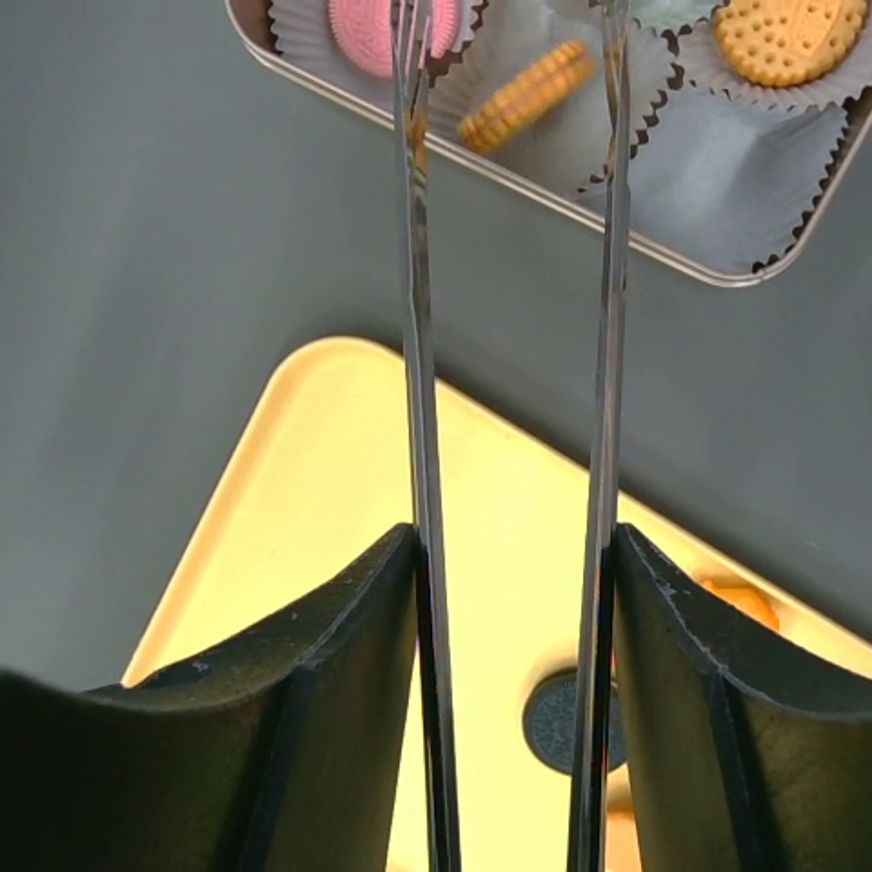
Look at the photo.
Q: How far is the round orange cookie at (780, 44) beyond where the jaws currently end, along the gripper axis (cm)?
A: Approximately 16.2 cm
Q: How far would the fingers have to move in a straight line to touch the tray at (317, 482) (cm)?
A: Approximately 16.2 cm
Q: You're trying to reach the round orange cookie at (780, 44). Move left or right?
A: Right
